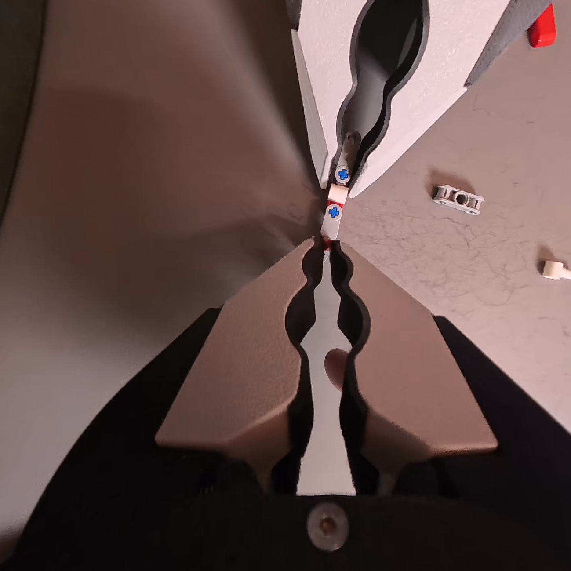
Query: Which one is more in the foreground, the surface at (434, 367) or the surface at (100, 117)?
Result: The surface at (434, 367)
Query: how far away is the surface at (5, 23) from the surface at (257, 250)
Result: Approximately 13.5 centimeters
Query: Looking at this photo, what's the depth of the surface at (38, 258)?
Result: Approximately 18.5 centimeters
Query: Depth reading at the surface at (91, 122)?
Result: Approximately 17.7 centimeters
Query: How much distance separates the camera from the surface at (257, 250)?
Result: Approximately 17.7 centimeters
